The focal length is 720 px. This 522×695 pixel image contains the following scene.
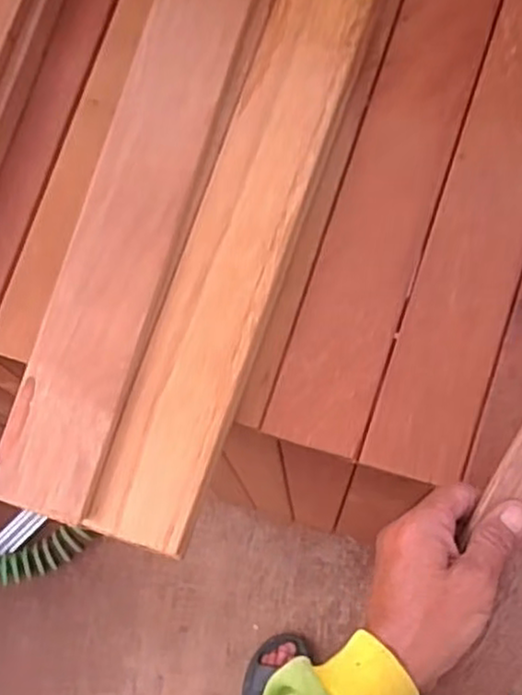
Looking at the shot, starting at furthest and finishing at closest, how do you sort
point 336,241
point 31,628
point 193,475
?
1. point 31,628
2. point 336,241
3. point 193,475

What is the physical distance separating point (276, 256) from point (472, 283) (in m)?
0.13

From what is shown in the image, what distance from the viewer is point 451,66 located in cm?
55.5

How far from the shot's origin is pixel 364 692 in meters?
0.32

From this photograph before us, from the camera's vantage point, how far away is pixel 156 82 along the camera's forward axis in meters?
0.53

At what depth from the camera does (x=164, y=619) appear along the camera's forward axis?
4.015ft

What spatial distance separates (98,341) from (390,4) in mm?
319

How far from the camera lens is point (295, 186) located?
507 mm

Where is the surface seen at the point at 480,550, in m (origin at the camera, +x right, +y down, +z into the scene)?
(0.114, 0.105, 0.362)

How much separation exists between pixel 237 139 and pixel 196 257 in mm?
86

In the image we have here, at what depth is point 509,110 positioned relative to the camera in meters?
0.54

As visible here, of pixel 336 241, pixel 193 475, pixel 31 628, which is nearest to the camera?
pixel 193 475

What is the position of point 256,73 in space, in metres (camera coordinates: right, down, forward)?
(-0.003, -0.178, 0.534)

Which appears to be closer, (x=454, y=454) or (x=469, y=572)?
(x=469, y=572)

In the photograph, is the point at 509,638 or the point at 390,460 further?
the point at 390,460

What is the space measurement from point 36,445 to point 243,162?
23.0 cm

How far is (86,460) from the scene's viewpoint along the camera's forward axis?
44.1 cm

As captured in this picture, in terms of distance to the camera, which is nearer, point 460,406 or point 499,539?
point 499,539

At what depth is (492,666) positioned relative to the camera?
377mm

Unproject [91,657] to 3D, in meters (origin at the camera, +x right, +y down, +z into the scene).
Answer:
(-0.306, 0.555, 1.215)

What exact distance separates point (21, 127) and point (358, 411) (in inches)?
12.50

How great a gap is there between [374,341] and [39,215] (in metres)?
0.25

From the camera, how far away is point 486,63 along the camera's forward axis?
0.56 metres
